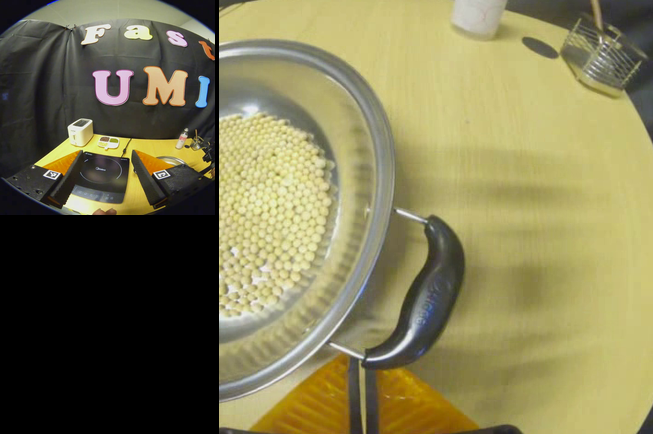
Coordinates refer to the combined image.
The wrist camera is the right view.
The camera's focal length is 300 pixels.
Quick one: depth of pixel [411, 391] in inches? A rough figure will do. 4 inches
Give me the range from the camera to the round wooden table at [536, 176]. (Unit: inches) A rough figure will do. 10 inches
Q: distance between the round wooden table at [536, 176] and pixel [421, 191] in inches? A rough figure will do. 4 inches
Hey, which is nearer the camera, pixel [441, 196] or pixel [479, 132]? pixel [441, 196]
Report the depth value at pixel [225, 248]. (Unit: inches) A rough figure will do. 7 inches
Is pixel [588, 223] located more distant from the camera compared to pixel [261, 402]? True or false? true
